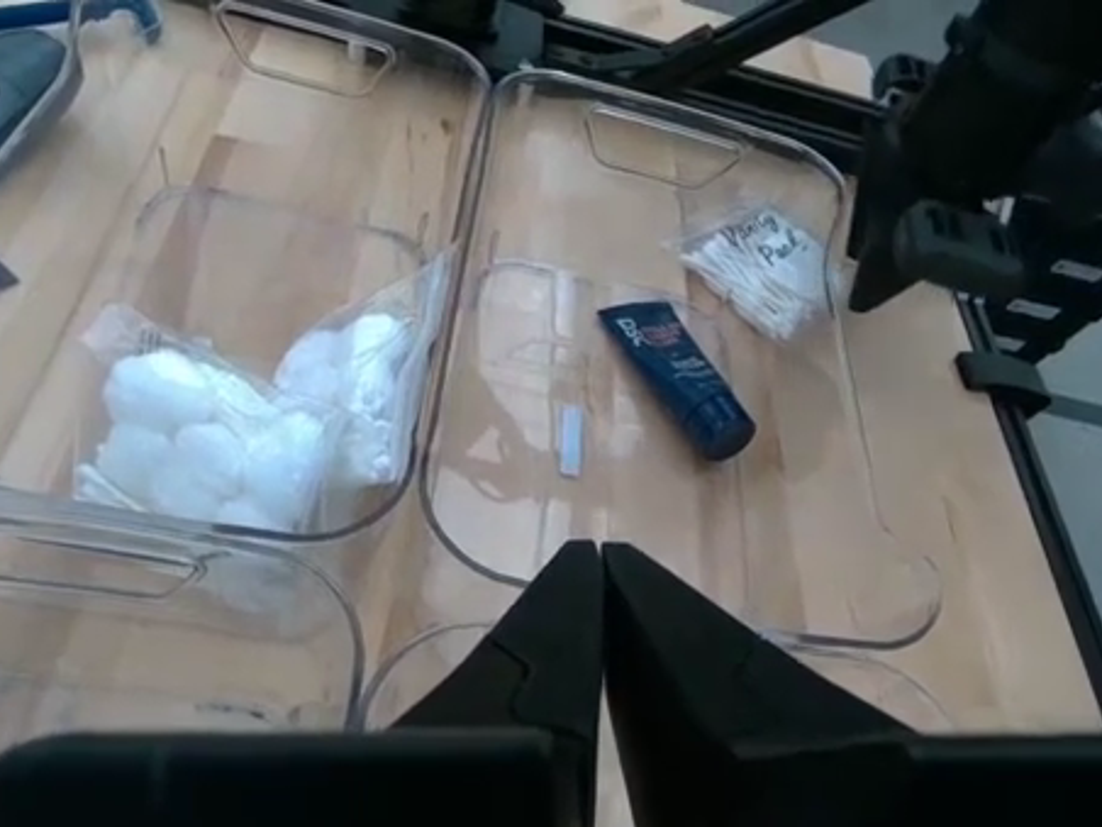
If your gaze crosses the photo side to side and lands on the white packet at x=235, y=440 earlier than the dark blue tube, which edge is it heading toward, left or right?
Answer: Right.
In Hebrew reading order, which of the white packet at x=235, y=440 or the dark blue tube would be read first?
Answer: The dark blue tube.
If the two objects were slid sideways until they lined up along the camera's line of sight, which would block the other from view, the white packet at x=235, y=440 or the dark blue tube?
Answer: The white packet.
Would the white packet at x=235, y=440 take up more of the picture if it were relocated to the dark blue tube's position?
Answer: No.
